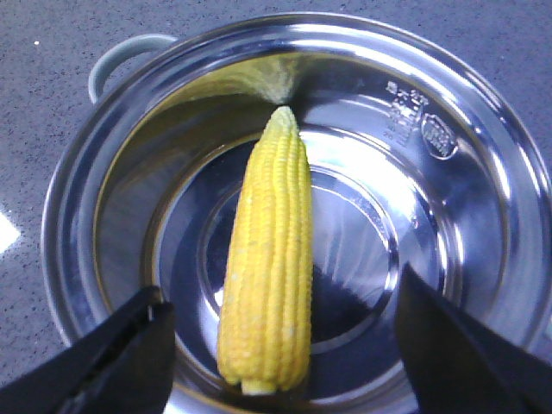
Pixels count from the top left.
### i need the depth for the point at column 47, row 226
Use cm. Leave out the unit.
19.8

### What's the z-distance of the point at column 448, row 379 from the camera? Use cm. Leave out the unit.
8.6

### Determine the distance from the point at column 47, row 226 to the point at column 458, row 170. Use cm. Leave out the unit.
21.2

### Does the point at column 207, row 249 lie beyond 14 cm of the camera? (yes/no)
yes

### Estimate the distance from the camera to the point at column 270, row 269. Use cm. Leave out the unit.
22.0

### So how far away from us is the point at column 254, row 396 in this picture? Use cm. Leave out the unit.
19.7

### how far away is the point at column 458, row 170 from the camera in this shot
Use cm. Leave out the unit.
23.5

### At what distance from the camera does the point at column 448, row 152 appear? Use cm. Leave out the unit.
23.9

